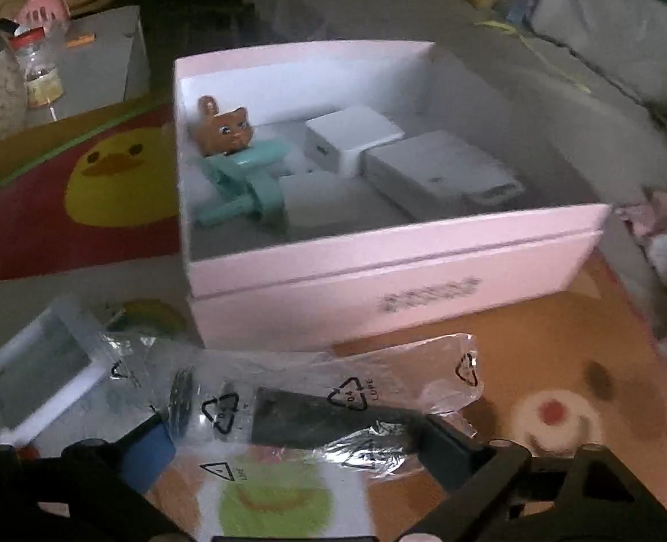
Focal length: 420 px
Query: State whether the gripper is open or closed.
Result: It is open.
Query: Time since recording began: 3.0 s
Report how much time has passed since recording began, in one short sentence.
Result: 3.0 s have passed since recording began.
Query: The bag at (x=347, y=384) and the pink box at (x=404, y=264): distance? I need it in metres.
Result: 0.06 m.
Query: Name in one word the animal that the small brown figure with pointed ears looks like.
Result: Cat
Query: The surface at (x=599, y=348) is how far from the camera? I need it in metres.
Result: 0.20 m.
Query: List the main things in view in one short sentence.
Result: There is an open pink box holding a brown cat figure, teal plastic pieces and white blocky items, with a dark object in a clear plastic bag in front of it on a cartoon-print mat, and a red-lidded jar behind.
